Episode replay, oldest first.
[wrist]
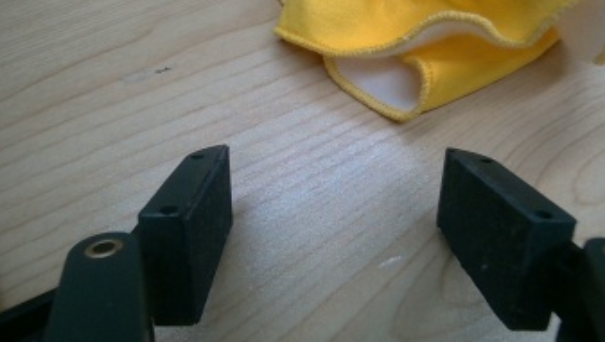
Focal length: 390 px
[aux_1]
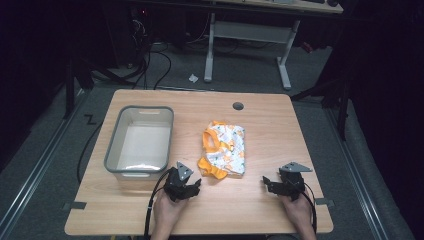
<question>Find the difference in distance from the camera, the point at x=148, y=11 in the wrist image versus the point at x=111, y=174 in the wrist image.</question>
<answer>33mm</answer>
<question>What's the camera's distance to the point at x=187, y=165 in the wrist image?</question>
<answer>83mm</answer>
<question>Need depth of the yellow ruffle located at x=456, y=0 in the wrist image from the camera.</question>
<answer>115mm</answer>
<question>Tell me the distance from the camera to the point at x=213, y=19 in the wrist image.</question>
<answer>145mm</answer>
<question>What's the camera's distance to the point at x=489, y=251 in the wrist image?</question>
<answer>76mm</answer>
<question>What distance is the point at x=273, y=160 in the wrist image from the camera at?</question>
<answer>117mm</answer>
